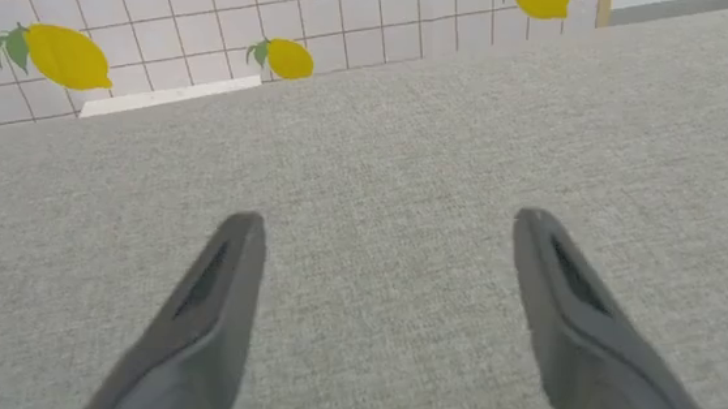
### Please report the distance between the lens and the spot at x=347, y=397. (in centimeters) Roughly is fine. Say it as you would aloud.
fifteen centimetres

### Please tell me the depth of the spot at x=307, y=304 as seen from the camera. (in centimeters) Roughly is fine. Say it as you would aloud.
eighteen centimetres

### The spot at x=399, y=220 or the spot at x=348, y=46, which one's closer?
the spot at x=399, y=220

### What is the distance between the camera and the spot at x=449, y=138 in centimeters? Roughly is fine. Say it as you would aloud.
twenty-five centimetres

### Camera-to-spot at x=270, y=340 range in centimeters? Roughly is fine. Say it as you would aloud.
seventeen centimetres

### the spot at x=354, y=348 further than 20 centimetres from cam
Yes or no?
no

